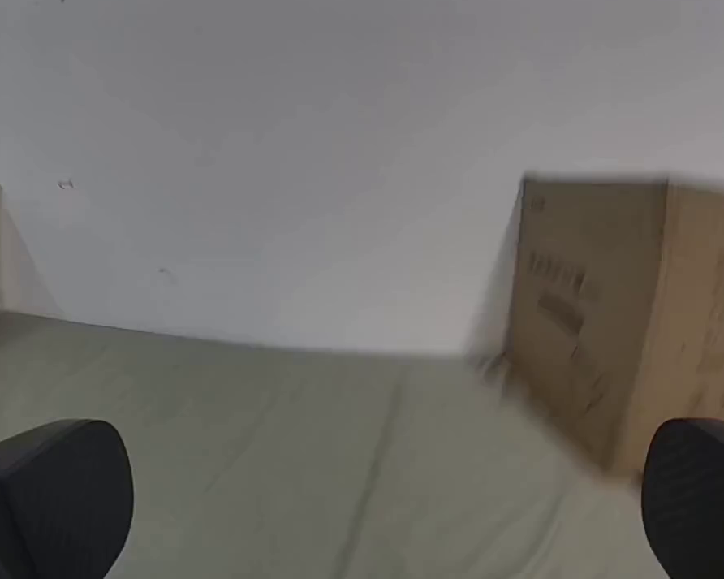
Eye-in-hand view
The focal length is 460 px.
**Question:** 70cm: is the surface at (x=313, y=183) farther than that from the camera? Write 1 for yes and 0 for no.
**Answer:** 1

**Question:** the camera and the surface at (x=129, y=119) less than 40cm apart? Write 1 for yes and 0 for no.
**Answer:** 0

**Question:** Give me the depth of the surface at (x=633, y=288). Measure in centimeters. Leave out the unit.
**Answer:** 65.6

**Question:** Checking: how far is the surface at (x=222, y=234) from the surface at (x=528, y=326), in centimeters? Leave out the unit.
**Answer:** 80.6

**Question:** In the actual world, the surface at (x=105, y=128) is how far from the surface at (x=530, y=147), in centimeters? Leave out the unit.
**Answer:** 115.2

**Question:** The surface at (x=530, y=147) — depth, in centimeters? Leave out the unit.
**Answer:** 112.5

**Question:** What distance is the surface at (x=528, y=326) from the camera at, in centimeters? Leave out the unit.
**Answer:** 109.0

